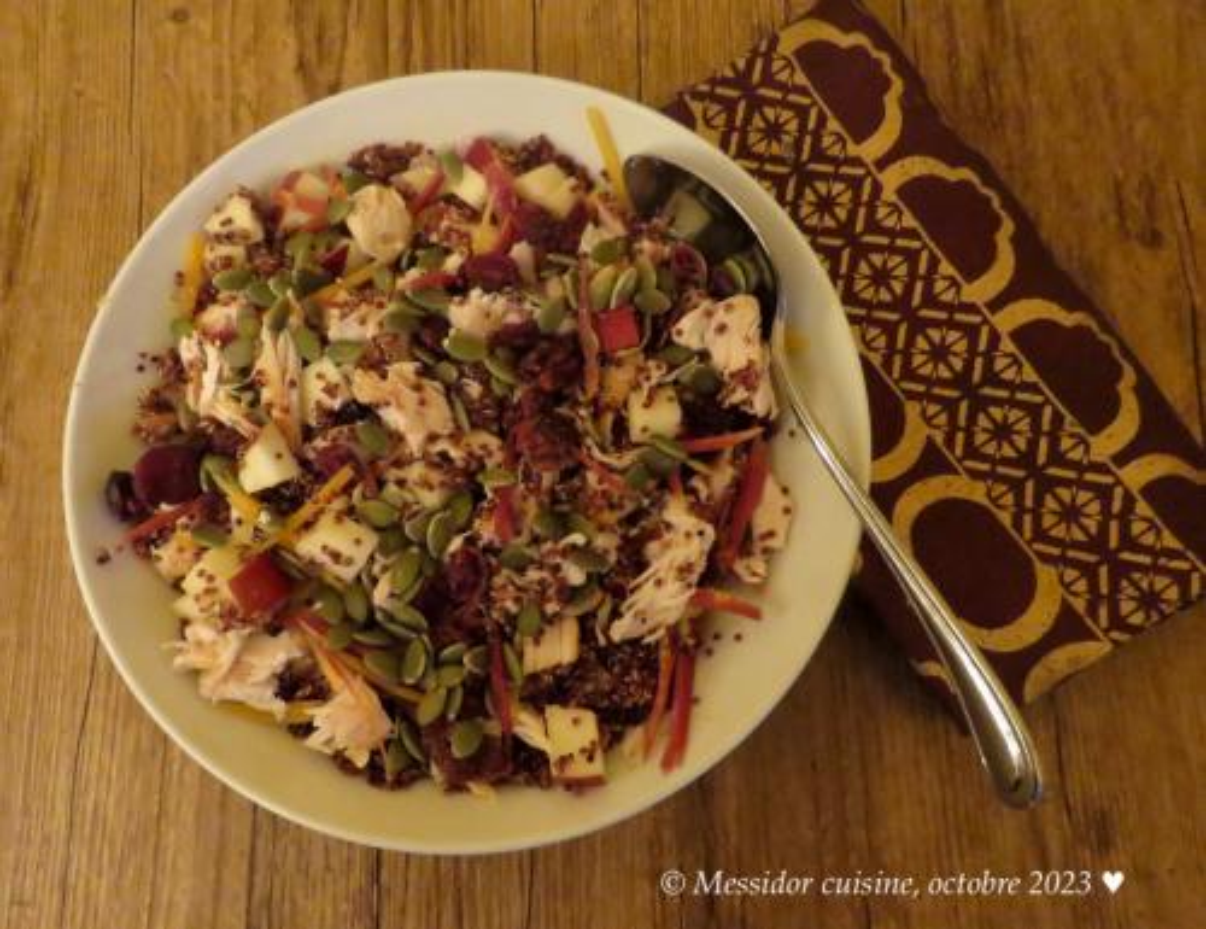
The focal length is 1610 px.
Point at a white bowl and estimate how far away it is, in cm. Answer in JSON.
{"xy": [280, 754], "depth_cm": 46.3}
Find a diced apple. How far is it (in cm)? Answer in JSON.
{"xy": [336, 544], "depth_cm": 46.1}
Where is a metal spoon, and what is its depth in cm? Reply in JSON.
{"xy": [920, 589], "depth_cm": 43.9}
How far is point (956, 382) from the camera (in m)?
0.531
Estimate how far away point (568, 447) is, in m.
0.462
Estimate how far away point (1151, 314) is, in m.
0.553
